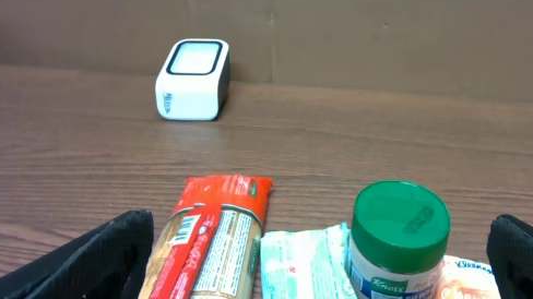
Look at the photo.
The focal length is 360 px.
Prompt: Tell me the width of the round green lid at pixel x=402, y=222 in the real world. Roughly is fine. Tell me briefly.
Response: Approximately 6 cm.

